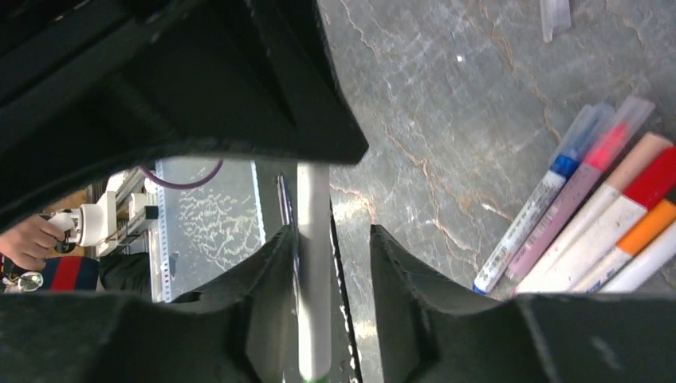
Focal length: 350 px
pixel (406, 96) vs pixel (232, 211) farther	Pixel (232, 211)
pixel (540, 97) depth estimate	0.214 m
sensor-to-pixel (337, 295) distance	0.336 m
spatial distance pixel (297, 138) to pixel (232, 211)	0.399 m
3D dist pixel (540, 97) to pixel (406, 96)	0.102 m
